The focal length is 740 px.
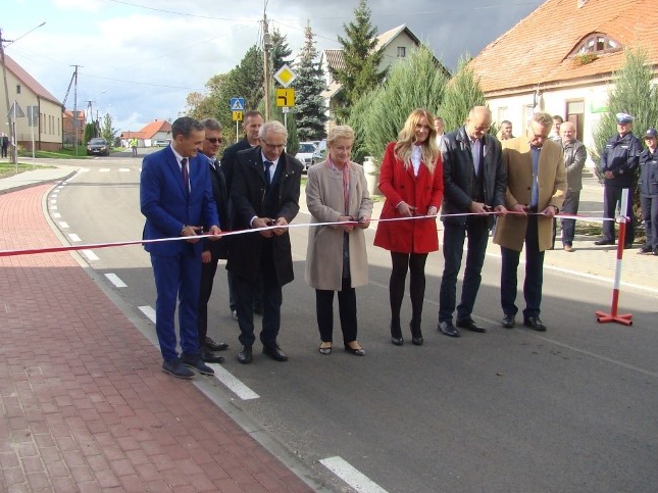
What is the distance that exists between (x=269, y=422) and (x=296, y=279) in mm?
5052

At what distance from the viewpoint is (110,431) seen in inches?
177

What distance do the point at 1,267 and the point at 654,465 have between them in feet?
28.5

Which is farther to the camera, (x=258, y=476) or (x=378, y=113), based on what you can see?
(x=378, y=113)

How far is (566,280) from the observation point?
10.3 m

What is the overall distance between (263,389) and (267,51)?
83.6ft

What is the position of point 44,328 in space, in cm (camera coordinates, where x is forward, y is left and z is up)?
(692, 271, -78)

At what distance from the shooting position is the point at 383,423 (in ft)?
16.1

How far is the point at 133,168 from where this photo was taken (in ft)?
153

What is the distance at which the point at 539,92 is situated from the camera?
31.1 metres

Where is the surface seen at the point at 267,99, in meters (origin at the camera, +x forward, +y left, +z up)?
(27.97, 2.33, 5.58)

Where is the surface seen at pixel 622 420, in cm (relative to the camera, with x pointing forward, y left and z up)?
(506, -198, -117)

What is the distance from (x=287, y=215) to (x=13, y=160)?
43102mm

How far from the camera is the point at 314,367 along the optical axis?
20.0 feet

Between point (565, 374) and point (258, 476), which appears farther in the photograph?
point (565, 374)

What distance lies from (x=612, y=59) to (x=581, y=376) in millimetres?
24675

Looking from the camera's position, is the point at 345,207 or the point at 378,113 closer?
the point at 345,207

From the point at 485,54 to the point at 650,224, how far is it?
2753 centimetres

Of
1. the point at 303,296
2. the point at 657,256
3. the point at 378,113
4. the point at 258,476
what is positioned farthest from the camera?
the point at 378,113

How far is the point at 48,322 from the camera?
716 centimetres

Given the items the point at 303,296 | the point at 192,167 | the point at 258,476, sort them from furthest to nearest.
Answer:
1. the point at 303,296
2. the point at 192,167
3. the point at 258,476

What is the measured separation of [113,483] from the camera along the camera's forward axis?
3.80 metres

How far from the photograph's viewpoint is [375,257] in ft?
38.4
